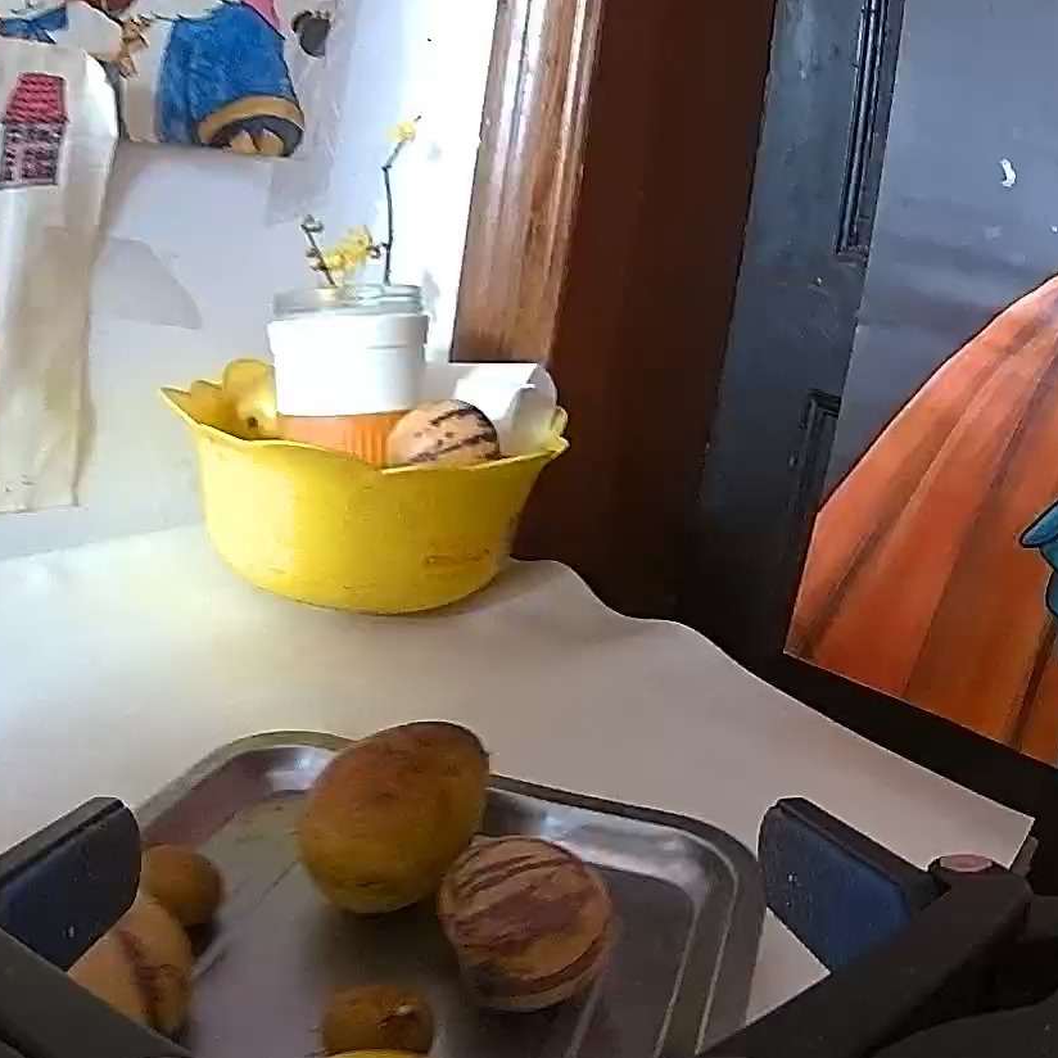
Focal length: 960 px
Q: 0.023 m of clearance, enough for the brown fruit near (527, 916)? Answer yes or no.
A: no
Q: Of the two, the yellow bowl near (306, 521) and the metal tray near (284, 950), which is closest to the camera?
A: the metal tray
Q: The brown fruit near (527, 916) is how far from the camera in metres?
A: 0.233 m
